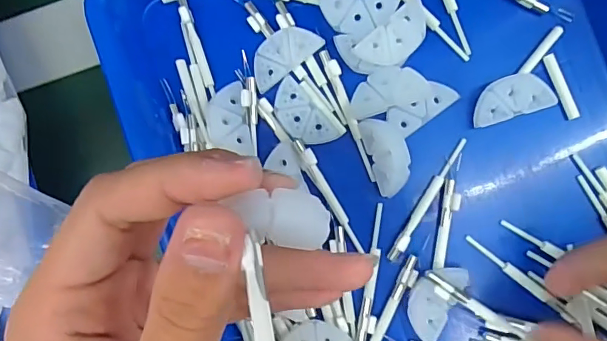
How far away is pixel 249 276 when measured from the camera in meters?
0.122

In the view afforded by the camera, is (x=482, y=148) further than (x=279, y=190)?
Yes

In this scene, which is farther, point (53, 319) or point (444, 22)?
point (444, 22)

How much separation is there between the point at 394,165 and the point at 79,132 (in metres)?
0.181

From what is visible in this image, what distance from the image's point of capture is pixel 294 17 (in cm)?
24.6

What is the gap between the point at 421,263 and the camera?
0.240 meters

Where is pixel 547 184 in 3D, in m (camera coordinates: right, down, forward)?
(0.122, 0.007, 0.242)

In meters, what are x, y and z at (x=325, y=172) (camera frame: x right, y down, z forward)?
(0.011, 0.001, 0.242)

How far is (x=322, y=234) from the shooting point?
145mm

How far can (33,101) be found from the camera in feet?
0.826

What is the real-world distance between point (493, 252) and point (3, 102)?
23.9 centimetres

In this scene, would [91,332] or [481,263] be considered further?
[481,263]

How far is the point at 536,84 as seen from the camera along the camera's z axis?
0.233m

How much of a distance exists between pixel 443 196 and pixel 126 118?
158 mm

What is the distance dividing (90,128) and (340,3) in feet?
0.535

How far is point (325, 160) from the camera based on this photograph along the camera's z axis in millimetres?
243

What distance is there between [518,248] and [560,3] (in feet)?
0.404

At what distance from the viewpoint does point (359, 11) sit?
0.782 ft

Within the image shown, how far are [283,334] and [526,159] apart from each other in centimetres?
14.9

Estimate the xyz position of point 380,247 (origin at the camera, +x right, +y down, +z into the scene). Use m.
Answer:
(0.039, 0.038, 0.243)

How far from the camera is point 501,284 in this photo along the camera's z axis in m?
0.238
